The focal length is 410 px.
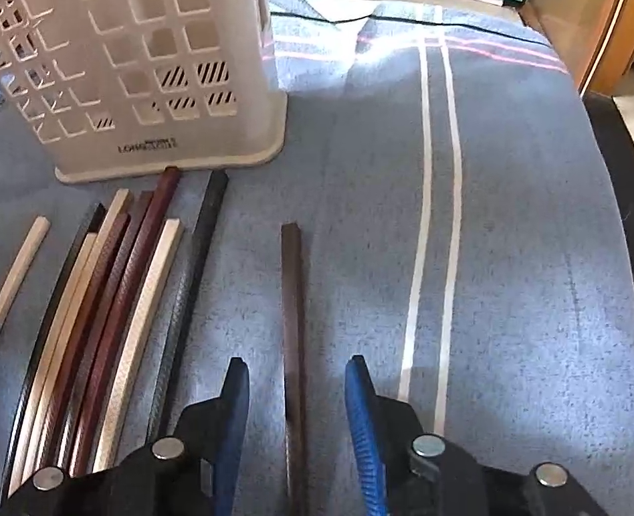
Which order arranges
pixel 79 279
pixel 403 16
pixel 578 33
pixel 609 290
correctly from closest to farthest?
pixel 609 290 → pixel 79 279 → pixel 403 16 → pixel 578 33

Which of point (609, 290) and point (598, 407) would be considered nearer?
point (598, 407)

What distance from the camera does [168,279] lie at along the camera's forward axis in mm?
166

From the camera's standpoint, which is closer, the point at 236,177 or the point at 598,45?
the point at 236,177

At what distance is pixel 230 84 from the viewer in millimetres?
158

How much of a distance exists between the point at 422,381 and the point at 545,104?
0.167 m

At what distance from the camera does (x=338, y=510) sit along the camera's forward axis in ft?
0.378

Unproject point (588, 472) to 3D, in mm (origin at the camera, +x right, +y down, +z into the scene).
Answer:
(95, 73, 105)

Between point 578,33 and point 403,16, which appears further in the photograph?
point 578,33

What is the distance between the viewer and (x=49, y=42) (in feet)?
0.416

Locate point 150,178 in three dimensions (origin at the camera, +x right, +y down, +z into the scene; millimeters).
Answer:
(-85, -41, 197)

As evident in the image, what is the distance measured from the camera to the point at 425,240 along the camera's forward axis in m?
0.164

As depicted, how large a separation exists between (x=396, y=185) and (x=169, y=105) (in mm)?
106

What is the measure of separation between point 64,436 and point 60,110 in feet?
0.482

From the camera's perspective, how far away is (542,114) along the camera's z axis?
0.188m

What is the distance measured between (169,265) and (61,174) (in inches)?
4.05

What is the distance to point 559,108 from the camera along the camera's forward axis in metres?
0.190

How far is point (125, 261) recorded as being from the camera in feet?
0.549

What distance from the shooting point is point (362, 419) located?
9.4 cm

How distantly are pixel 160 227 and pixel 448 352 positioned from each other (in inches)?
5.29

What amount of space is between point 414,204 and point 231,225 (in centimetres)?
8.0

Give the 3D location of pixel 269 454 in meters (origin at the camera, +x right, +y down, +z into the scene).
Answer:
(-0.016, 0.066, 0.127)

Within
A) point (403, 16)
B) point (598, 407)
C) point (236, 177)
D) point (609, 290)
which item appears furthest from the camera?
point (403, 16)
